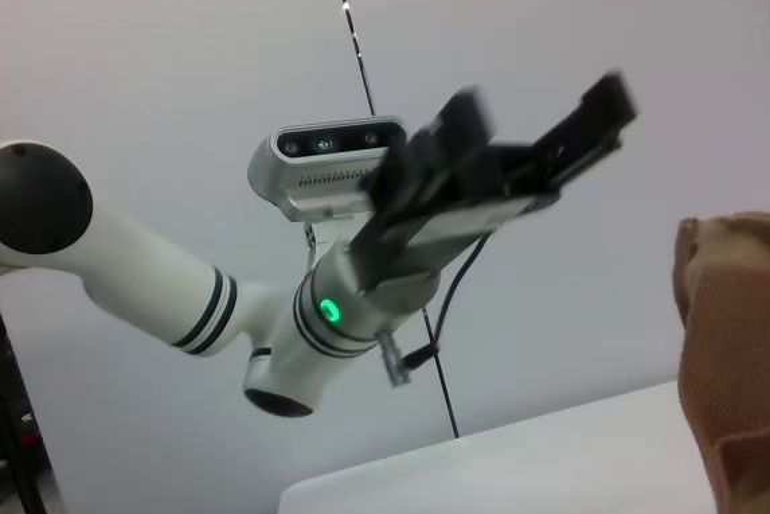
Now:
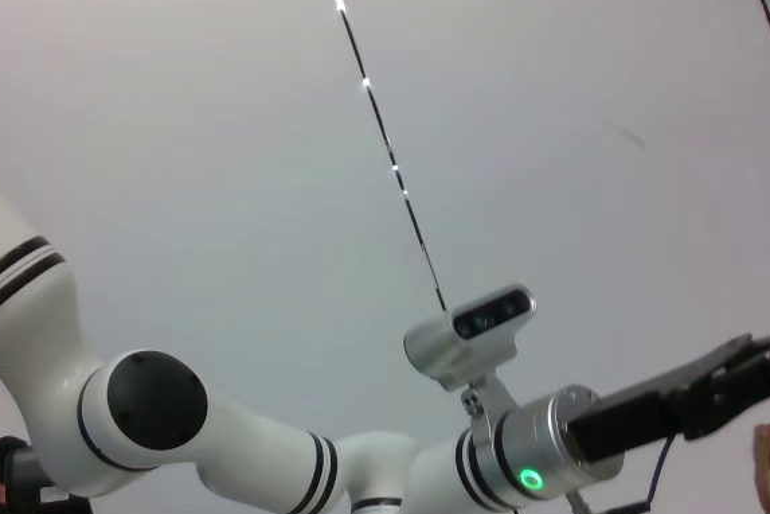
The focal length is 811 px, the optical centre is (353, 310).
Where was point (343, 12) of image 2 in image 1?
out of view
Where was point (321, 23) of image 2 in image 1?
out of view
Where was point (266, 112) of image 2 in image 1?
out of view
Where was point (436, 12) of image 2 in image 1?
out of view
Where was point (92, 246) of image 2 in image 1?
out of view
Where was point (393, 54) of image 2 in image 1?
out of view
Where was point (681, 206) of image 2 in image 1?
[628, 41]
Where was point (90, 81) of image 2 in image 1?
out of view
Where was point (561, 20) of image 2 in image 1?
out of view
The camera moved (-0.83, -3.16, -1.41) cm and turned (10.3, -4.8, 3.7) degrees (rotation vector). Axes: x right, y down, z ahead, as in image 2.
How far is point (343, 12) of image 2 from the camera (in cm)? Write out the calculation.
In image 1: out of view, so can't triangulate
Estimated depth ~ 86.7 cm
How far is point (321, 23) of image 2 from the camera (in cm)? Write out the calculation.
In image 1: out of view, so can't triangulate
Estimated depth ~ 86.6 cm
